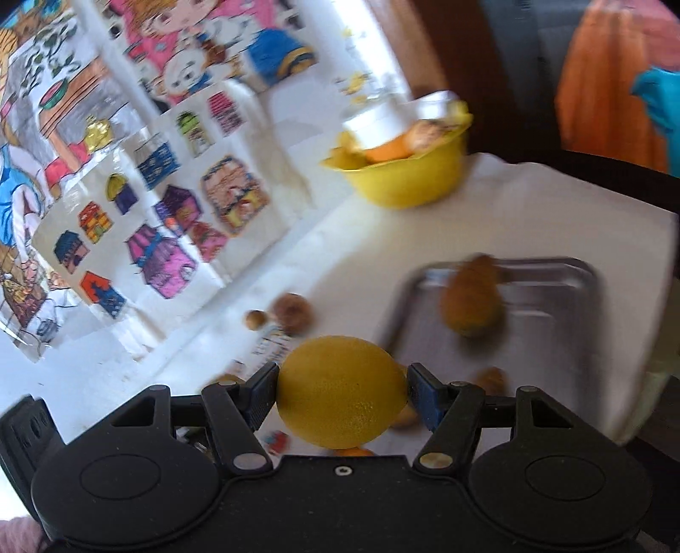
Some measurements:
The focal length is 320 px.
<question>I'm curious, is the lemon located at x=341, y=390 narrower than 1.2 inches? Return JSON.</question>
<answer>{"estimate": false}</answer>
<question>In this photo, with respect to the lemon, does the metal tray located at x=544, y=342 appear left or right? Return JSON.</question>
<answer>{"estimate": "right"}</answer>
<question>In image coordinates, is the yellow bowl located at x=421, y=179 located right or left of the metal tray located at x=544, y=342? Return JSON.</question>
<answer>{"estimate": "left"}</answer>
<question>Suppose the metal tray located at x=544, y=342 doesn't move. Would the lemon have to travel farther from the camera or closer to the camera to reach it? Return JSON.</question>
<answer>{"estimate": "farther"}</answer>
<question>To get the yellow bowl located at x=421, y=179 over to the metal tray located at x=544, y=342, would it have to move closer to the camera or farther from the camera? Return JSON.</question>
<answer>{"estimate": "closer"}</answer>
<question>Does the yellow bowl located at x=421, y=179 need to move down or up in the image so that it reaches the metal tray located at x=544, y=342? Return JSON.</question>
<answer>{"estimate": "down"}</answer>
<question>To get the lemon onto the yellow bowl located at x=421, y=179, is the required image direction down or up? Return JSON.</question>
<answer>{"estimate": "up"}</answer>
